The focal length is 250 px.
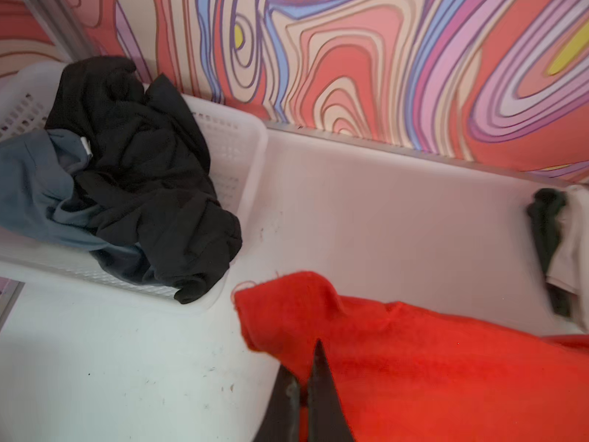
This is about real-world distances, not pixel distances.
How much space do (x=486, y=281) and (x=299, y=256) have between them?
325mm

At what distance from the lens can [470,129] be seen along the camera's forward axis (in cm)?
47.7

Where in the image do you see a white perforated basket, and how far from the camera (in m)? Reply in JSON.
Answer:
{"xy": [243, 130], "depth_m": 0.369}

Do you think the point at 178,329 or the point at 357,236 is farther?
the point at 357,236

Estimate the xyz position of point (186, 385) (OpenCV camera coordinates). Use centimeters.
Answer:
(-13.9, 19.9, 32.3)

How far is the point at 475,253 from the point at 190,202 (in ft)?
1.558

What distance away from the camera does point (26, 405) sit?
0.978 ft

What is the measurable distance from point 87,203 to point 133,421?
25.1 centimetres

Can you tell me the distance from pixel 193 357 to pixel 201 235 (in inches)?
7.30

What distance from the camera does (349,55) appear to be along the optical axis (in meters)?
0.390

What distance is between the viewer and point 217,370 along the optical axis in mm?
332

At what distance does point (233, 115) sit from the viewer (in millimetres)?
357

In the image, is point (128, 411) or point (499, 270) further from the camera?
point (499, 270)

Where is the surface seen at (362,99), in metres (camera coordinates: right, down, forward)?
(0.126, -0.211, 0.454)

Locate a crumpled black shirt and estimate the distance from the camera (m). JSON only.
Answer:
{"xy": [140, 172], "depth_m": 0.322}

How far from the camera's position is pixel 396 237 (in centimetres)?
43.4

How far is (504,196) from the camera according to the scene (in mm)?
496

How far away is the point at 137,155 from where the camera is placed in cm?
32.2

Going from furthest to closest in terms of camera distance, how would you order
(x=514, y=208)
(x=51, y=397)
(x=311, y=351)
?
(x=514, y=208) → (x=51, y=397) → (x=311, y=351)

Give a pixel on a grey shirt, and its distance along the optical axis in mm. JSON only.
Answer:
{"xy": [18, 187], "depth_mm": 289}
